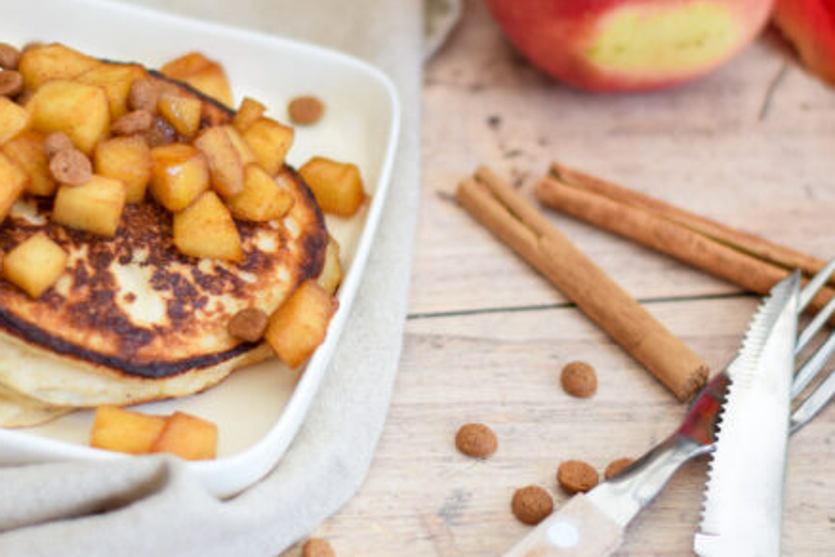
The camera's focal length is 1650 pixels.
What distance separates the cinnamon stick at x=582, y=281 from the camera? Looks like 41.2 cm.
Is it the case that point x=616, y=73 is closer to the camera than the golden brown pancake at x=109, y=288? No.
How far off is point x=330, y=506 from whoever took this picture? Looks like 36.8 cm.
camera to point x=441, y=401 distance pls It's 39.2 cm away.
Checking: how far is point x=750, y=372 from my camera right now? Roughly 38.3 cm from the viewpoint.
